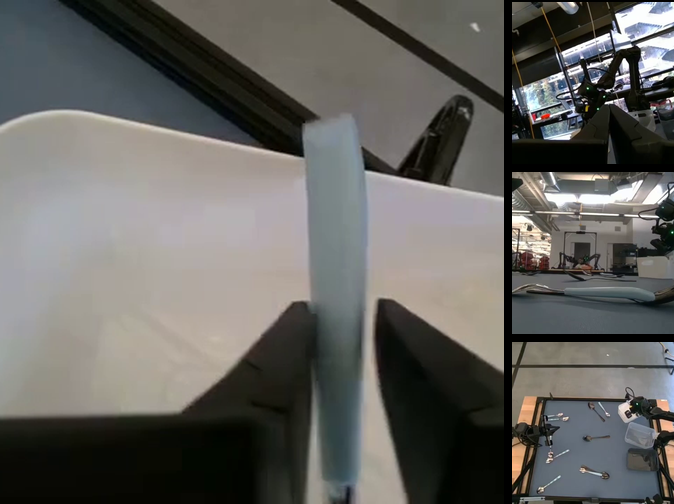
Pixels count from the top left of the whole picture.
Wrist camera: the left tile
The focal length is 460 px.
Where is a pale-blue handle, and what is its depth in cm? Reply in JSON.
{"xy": [333, 239], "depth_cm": 9.0}
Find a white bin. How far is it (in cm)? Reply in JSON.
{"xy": [126, 266], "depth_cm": 17.0}
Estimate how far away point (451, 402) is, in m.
0.064
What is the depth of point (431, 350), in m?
0.079
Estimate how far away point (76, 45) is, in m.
0.224
